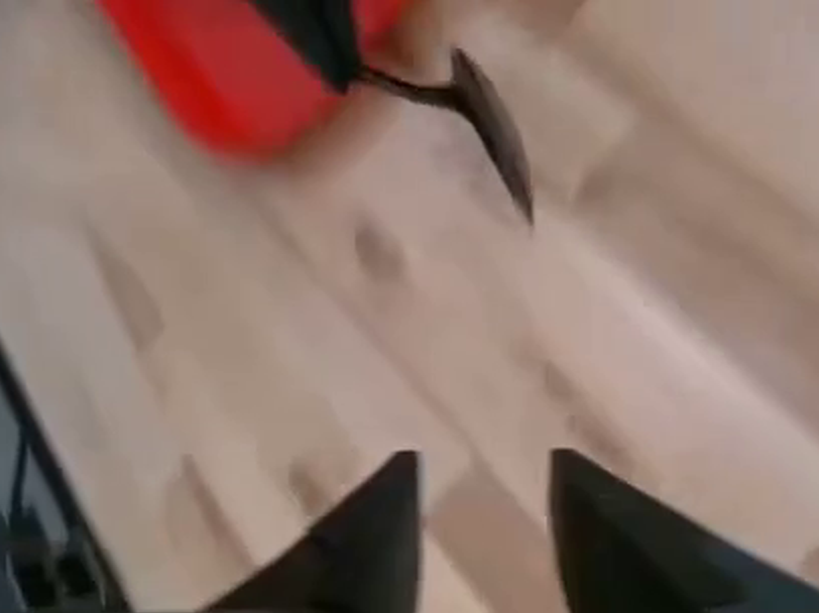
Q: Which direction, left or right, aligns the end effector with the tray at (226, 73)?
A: Left.
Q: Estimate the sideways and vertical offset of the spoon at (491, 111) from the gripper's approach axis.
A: Right 1.6 cm / up 5.9 cm.
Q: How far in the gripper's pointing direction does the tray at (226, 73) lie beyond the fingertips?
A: ~29.4 cm.
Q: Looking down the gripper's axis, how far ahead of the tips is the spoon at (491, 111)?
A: ~20.0 cm.
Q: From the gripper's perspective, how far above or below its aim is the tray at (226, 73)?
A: Up 8.0 cm.
